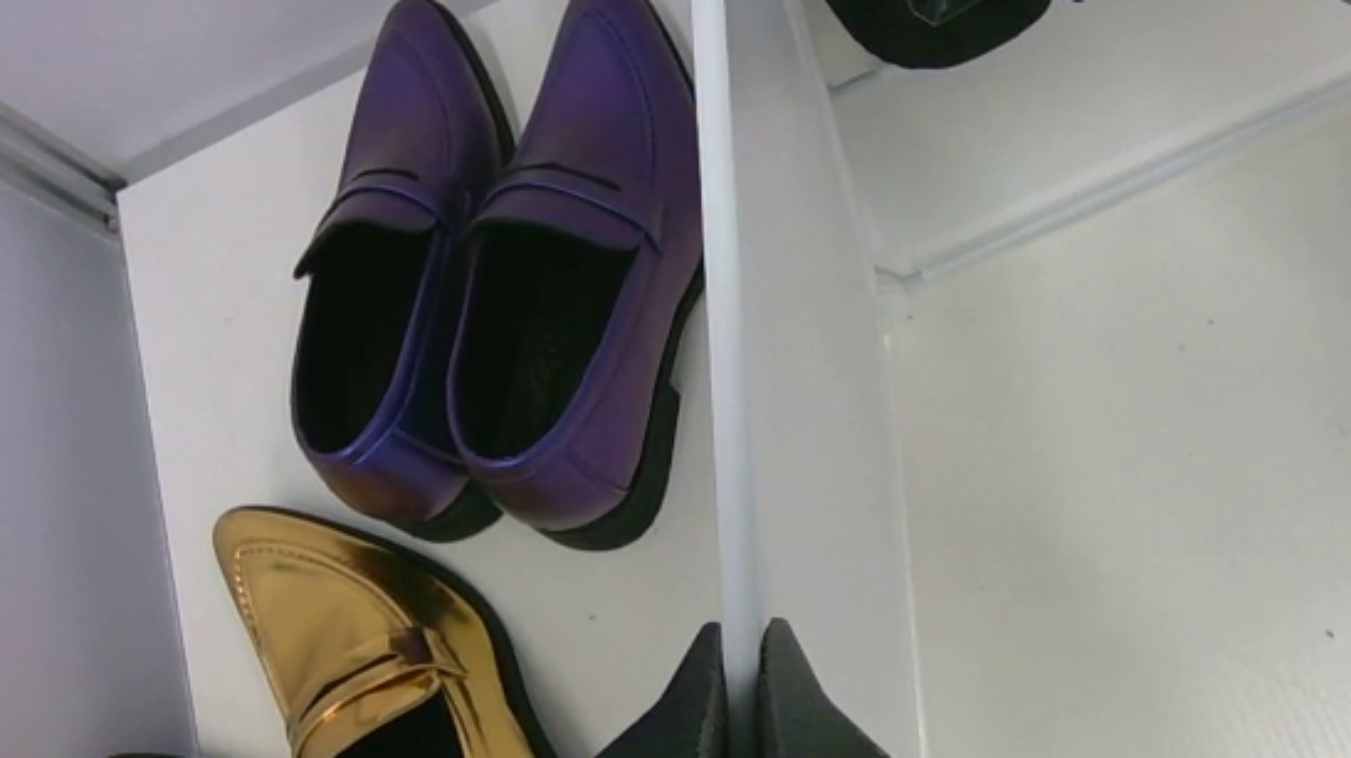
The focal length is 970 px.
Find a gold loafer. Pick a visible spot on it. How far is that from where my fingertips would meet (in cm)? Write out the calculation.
Where the fingertips would meet: pixel (743, 642), depth ≈ 14.9 cm
Gold loafer: pixel (391, 670), depth ≈ 41.9 cm
Ahead = object depth - fingertip depth = 41.9 - 14.9 = 27.0 cm
Right of the fingertips ≈ -15.5 cm
Down from the fingertips ≈ 4.6 cm
Straight-line distance = √(ahead² + right² + down²) = √(27.0² + (-15.5)² + 4.6²) = 31.5 cm
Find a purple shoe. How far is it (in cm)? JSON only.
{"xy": [584, 270], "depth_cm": 45.4}
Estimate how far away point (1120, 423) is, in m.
0.436
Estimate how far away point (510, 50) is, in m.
0.564
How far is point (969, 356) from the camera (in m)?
0.459
